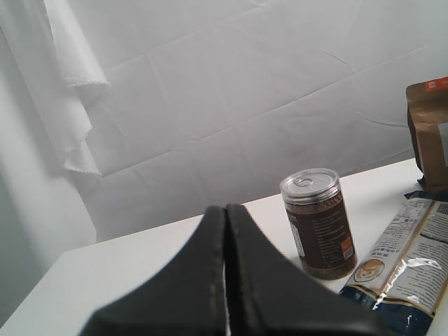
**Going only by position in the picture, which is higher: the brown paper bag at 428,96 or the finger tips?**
In the picture, the brown paper bag at 428,96 appears higher than the finger tips.

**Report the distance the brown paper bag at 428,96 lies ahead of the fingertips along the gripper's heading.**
0.259 m ahead.

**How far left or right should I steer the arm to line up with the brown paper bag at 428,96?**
That's 0.213 m right.

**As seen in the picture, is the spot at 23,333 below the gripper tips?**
Yes.

